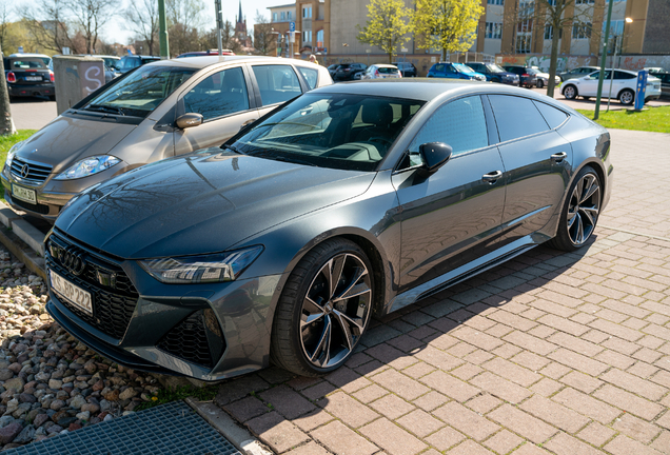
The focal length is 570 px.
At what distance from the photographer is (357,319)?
11.1 feet

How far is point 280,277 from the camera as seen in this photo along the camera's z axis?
2.84 m

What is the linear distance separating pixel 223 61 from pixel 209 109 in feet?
2.33

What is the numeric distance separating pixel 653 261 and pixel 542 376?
269 cm

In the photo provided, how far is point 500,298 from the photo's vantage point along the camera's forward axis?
175 inches

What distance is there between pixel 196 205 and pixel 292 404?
117 cm

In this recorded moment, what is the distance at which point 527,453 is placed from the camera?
265 centimetres

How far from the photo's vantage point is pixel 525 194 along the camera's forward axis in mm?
4496

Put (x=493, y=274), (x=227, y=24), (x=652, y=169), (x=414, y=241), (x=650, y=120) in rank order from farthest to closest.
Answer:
1. (x=227, y=24)
2. (x=650, y=120)
3. (x=652, y=169)
4. (x=493, y=274)
5. (x=414, y=241)

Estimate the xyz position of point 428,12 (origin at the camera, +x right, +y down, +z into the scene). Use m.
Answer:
(7.62, -17.61, 46.91)

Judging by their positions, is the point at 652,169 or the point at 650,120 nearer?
the point at 652,169

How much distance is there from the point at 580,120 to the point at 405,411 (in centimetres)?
374

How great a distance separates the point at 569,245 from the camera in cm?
540

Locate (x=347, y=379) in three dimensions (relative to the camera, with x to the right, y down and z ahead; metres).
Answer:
(0.07, 0.86, 3.26)

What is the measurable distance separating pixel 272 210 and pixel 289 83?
4332 millimetres

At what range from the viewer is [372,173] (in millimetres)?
3510

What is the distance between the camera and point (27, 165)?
5.39 metres

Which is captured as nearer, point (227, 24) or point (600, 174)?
point (600, 174)

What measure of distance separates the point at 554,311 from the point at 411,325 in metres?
1.12

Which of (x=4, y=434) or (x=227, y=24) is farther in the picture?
(x=227, y=24)

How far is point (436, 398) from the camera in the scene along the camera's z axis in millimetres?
3082

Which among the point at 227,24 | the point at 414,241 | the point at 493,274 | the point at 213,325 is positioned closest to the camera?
the point at 213,325

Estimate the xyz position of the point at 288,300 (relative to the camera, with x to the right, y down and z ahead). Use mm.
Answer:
(-237, 369, 2895)
